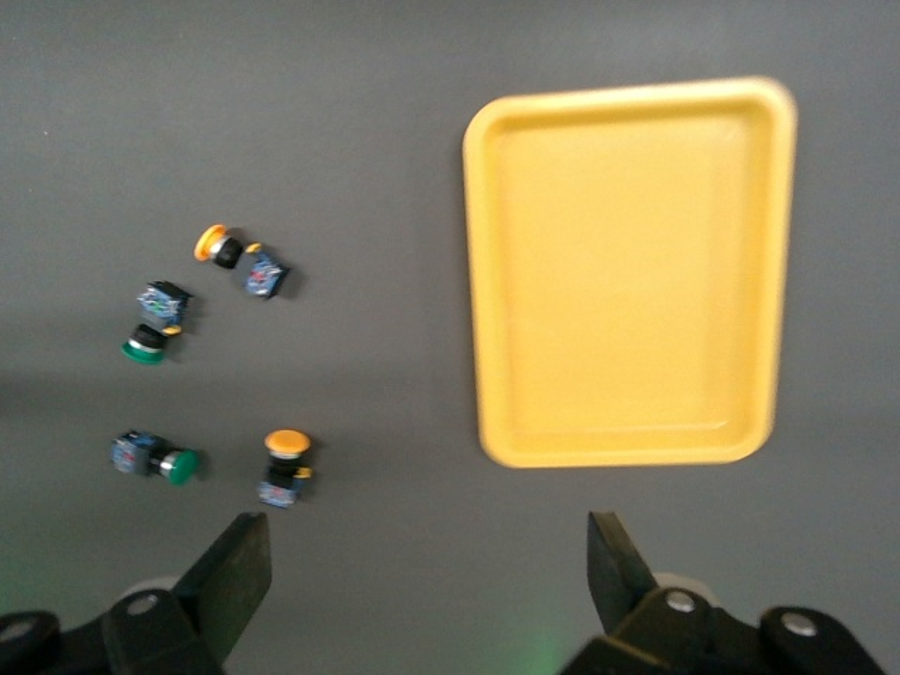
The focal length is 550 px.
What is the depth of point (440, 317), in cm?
52.7
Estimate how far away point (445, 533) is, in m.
0.589
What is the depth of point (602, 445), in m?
0.527
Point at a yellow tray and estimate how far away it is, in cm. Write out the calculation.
Location: (626, 210)
Endpoints: (627, 88), (646, 463)
Apparent size = √((646 - 627)² + (463 - 88)²) = 375 px
True size ≈ 33.4 cm
Depth = focal length × true size / apparent size = 550 × 33.4 / 375 = 49.0 cm
